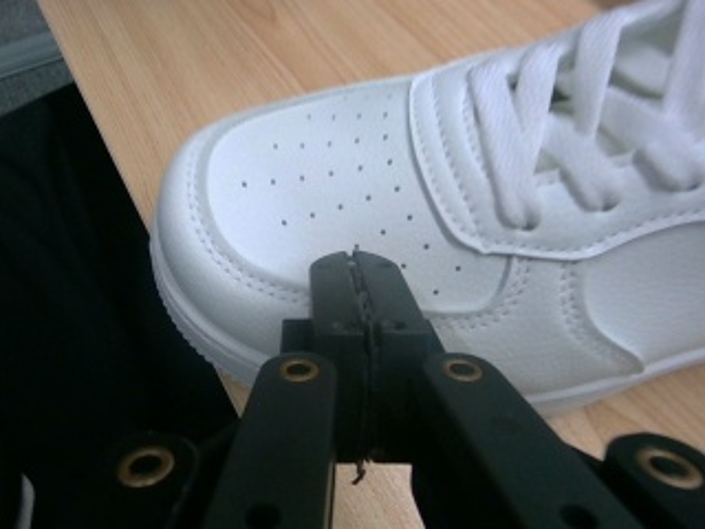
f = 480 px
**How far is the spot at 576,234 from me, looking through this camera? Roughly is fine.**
Around 11cm

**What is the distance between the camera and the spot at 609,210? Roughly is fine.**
Around 11cm

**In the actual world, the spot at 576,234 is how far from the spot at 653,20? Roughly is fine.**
Around 5cm

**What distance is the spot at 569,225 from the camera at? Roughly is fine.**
Around 11cm

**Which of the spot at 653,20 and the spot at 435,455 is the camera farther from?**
The spot at 653,20

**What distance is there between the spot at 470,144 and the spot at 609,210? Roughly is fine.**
Around 3cm

